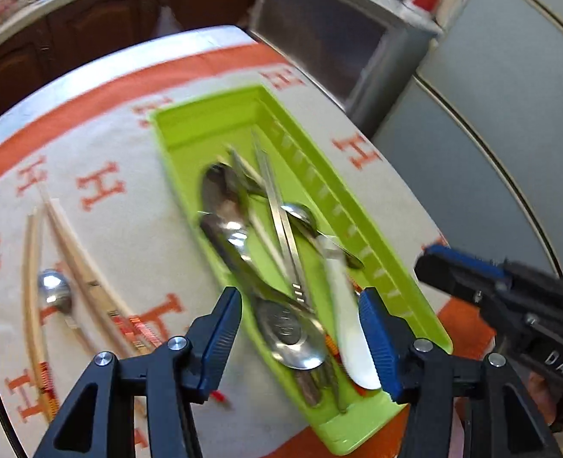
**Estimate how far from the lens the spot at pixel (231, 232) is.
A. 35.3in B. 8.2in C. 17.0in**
B

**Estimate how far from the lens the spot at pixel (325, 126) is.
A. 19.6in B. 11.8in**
B

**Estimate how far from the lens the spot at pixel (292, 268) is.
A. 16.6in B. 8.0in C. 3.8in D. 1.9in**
B

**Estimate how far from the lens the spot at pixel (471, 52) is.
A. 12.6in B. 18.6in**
A

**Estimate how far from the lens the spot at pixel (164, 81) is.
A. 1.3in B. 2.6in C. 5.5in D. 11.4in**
D

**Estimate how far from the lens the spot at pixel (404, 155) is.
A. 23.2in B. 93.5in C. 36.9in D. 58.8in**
A

